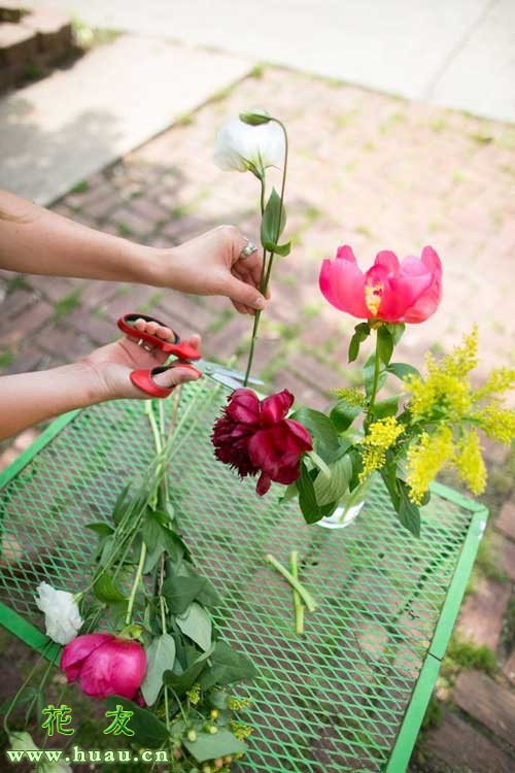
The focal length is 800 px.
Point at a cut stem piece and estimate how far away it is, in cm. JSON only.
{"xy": [296, 594], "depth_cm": 90.1}
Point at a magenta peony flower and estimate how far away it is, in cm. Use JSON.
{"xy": [384, 286], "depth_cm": 69.2}
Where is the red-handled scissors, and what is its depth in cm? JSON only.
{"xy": [180, 359], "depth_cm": 95.0}
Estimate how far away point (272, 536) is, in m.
0.957
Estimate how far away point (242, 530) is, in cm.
96.6
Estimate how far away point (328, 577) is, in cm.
91.7
